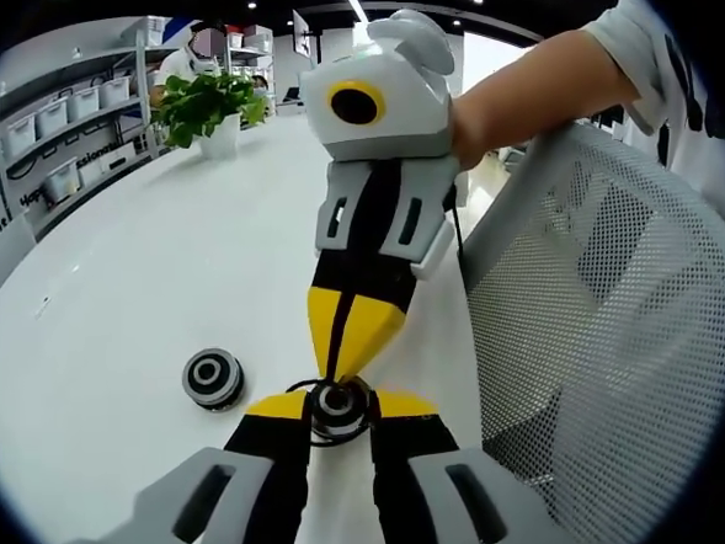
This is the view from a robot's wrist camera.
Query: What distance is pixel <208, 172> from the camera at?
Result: Its depth is about 0.525 m.
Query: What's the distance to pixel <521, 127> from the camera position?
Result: About 0.172 m.
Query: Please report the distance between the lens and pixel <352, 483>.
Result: 0.108 m from the camera.
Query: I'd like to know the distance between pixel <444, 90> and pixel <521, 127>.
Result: Roughly 0.119 m in a straight line.
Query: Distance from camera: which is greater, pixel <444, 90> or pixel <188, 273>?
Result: It would be pixel <188, 273>.
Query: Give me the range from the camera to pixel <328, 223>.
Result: The camera is 0.149 m from pixel <328, 223>.
